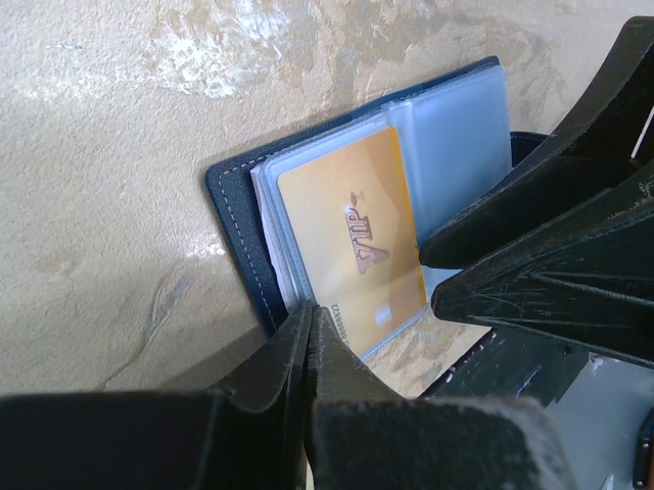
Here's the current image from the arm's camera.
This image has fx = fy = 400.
(1) fingertips—the yellow-gold card located at column 345, row 198 distance (cm)? No need to be exact. Leave out the unit.
Solution: 4
